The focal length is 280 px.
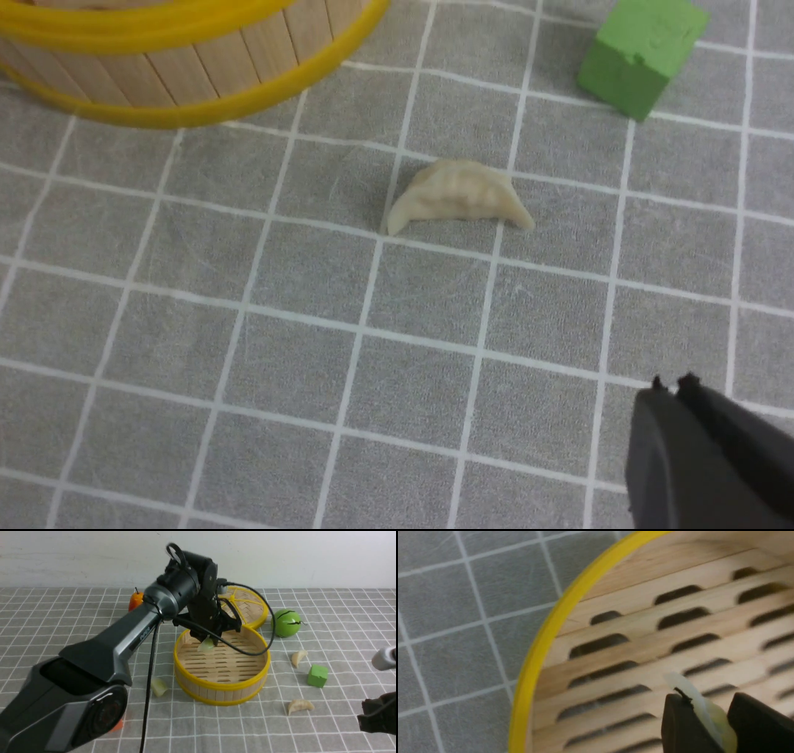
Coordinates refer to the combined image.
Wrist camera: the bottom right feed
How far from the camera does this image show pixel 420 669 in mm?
167

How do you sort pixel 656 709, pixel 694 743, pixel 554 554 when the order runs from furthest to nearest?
pixel 554 554 → pixel 656 709 → pixel 694 743

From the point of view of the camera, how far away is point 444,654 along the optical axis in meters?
0.169

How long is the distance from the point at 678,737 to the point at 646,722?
3.00 inches

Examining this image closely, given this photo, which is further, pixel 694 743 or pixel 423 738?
pixel 423 738

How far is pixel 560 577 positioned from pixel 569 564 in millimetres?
10

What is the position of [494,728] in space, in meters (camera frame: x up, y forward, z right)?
(-0.050, 0.170, -0.063)

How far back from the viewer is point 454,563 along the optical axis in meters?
0.172

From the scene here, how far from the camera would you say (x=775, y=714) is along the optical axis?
9.5 centimetres

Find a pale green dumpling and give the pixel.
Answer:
(707,712)

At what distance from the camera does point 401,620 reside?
0.167m

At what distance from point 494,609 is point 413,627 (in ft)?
0.156

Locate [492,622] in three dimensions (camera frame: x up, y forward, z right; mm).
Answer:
(14, 173, -66)

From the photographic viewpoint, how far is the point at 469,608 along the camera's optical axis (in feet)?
0.565

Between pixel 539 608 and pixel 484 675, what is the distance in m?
0.054

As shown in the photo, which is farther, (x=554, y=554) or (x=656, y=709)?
(x=554, y=554)

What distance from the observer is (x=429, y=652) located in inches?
6.63

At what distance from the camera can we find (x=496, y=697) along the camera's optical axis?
0.562 ft
